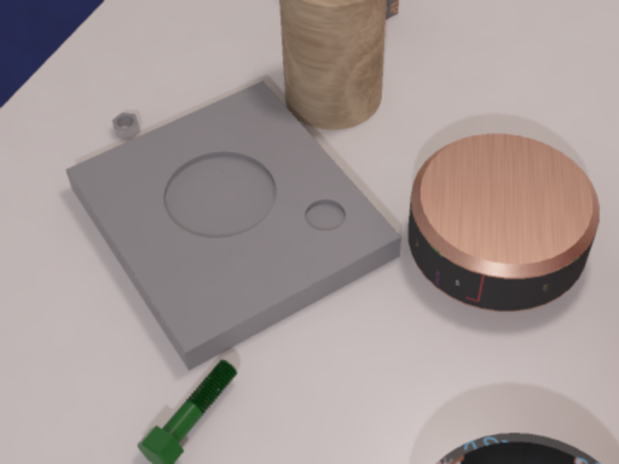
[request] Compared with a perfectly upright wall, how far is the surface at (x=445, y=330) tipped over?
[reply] 90 deg
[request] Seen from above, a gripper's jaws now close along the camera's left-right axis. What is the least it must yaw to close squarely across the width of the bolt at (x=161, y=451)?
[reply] 37 deg
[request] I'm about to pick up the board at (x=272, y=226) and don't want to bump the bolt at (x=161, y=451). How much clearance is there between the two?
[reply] 0.8 centimetres
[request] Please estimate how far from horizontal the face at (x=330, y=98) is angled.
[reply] 90 deg
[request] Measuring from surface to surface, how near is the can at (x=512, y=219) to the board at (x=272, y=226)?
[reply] 0.5 centimetres
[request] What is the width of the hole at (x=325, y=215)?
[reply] 1.9 centimetres
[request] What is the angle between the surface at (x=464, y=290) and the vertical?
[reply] 0 deg
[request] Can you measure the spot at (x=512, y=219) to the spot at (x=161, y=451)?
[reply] 18.1 centimetres
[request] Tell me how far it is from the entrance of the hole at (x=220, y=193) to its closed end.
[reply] 0.4 centimetres
